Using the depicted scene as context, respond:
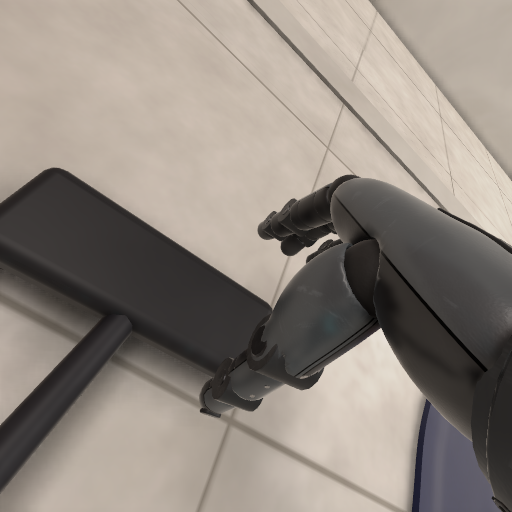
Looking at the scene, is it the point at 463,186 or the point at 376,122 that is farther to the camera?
the point at 463,186

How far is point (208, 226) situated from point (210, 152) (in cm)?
11.2

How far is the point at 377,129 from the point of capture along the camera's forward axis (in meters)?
0.730

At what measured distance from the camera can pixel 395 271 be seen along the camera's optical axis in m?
0.071

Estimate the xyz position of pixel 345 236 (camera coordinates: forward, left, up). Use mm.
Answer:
(105, -33, 7)

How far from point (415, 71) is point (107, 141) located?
1635mm

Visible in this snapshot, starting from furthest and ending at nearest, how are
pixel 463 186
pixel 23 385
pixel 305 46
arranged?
1. pixel 463 186
2. pixel 305 46
3. pixel 23 385

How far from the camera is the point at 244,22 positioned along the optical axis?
0.563 meters

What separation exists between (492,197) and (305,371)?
5.203 ft

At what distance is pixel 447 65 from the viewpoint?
1488mm

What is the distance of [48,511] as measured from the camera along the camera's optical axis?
0.172m

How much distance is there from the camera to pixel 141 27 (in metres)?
0.386

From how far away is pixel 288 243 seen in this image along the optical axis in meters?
0.214

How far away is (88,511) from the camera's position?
0.594 ft

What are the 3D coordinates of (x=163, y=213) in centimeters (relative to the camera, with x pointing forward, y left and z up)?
(29.5, 9.6, 4.4)

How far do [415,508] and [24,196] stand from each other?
0.489 metres

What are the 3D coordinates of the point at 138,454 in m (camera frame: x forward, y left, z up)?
(0.206, 0.086, -0.145)

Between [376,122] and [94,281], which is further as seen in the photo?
[376,122]

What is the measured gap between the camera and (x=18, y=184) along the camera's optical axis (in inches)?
9.05

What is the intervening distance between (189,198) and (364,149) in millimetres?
503

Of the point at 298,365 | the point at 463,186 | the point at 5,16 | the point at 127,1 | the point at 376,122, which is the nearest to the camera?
the point at 298,365

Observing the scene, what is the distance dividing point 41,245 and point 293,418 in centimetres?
26.8

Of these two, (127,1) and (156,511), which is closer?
(156,511)
